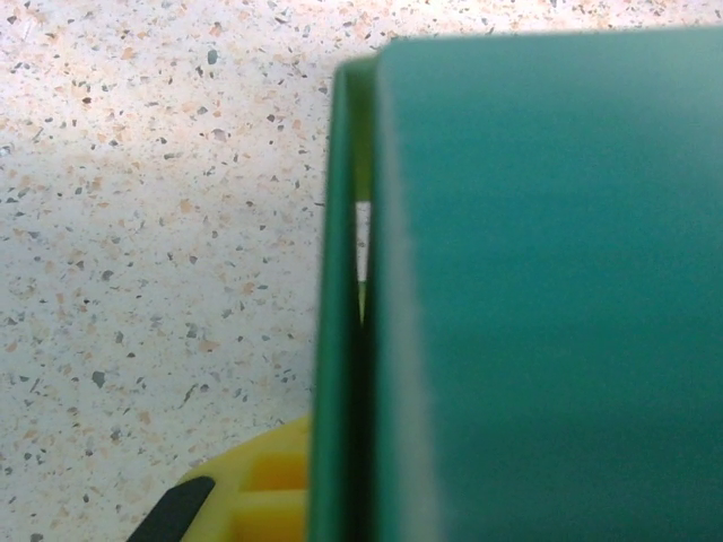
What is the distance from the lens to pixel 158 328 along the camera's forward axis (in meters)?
0.123

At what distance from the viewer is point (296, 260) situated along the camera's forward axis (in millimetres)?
131

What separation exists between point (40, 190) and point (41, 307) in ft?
0.116

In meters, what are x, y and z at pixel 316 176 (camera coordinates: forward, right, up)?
(0.137, -0.014, 0.029)

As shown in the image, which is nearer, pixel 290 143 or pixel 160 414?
pixel 160 414

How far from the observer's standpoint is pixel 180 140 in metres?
0.136

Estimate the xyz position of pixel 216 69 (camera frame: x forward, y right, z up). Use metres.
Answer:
(0.143, -0.047, 0.066)

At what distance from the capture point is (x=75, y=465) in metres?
0.113

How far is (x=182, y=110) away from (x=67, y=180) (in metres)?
0.040

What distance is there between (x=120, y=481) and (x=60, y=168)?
0.092 metres

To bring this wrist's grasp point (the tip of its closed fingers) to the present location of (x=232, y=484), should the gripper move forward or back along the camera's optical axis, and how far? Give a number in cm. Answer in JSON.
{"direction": "back", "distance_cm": 3.3}

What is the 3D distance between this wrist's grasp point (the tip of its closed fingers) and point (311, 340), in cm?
3.9

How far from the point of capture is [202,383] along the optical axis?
121 mm

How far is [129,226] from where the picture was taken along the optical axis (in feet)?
0.422

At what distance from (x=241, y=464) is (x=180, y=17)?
146mm

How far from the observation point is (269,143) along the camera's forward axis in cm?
13.9

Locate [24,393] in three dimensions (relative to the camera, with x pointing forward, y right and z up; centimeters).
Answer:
(11.6, -9.0, -3.3)

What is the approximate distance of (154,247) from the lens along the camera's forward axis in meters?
0.128

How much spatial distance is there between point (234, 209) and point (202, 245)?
0.56 inches

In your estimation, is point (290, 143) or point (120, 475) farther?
point (290, 143)

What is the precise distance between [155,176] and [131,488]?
0.287 feet

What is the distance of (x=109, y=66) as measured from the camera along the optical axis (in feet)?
0.459

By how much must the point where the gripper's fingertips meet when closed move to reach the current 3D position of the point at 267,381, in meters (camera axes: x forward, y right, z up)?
(0.029, -0.028, 0.003)

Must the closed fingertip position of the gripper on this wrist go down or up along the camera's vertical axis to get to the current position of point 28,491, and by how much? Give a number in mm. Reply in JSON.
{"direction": "down", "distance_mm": 22}
